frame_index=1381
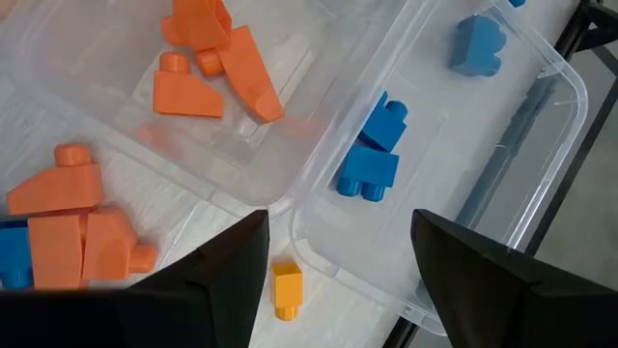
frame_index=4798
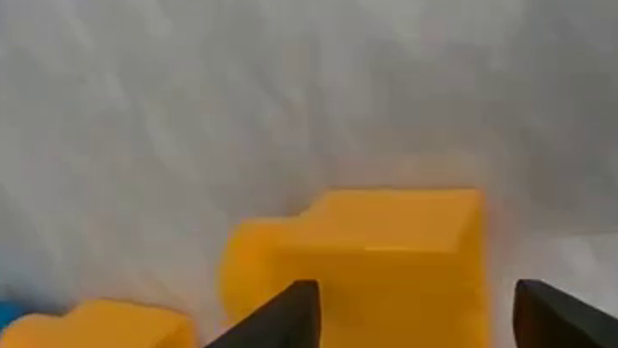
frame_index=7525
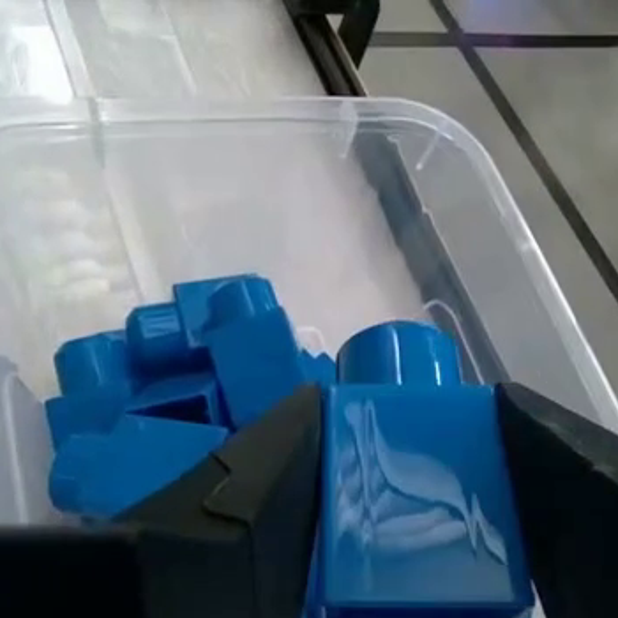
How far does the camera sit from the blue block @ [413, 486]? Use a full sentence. Along the camera's viewing axis, the blue block @ [413, 486] is 9.0 centimeters out.
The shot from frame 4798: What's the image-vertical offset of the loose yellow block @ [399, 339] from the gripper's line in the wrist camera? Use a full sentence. In the wrist camera image, the vertical offset of the loose yellow block @ [399, 339] from the gripper's pointing line is 0.9 centimeters down.
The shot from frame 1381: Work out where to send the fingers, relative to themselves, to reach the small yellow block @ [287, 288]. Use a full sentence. My fingers reach the small yellow block @ [287, 288] once I move 3.4 centimeters left, 18.5 centimeters down and 18.5 centimeters forward.
